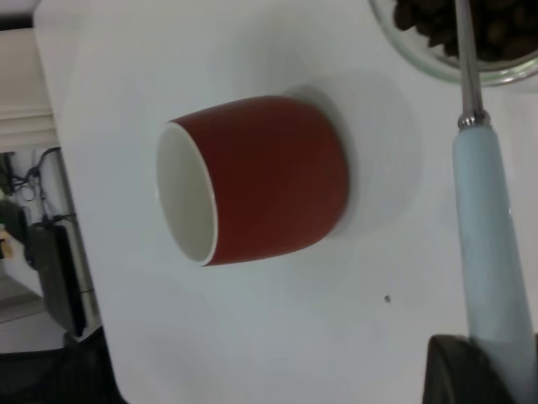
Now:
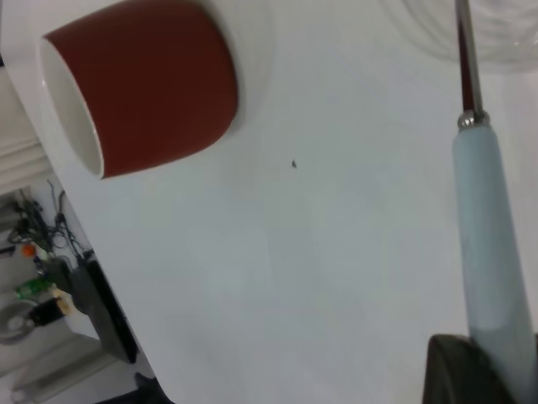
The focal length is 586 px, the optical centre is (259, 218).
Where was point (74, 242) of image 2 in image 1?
[45, 201]
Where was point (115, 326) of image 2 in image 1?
[68, 297]
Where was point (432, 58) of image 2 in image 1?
out of view
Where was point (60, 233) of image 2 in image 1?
[29, 185]
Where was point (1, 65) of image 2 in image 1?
[29, 27]
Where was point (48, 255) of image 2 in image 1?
[5, 197]
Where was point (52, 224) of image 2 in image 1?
[22, 174]
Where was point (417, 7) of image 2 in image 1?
out of view
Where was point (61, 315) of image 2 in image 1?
[1, 257]
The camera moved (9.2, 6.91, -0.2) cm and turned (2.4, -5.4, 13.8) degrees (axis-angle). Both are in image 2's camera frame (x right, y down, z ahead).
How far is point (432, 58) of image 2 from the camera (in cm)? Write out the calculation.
In image 1: out of view, so can't triangulate
Depth ≈ 21.8 cm
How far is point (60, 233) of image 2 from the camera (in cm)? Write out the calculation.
In image 1: (29, 185)
Lens distortion: small
Without the rotation = (29, 185) rotated by (-2.4, 5.4, -13.8) degrees = (92, 258)
Shift in x = 92 - 60 = 32 px
Pixels from centre = 92 - 259 = -167 px
Depth = (focal length × move right - pixels from centre × move ahead) / shift = (586 × 9.2 - (-167) × (-0.2)) / 32 = (5391.2 - 33.4) / 32 = 5357.8 / 32 = 167.4 cm
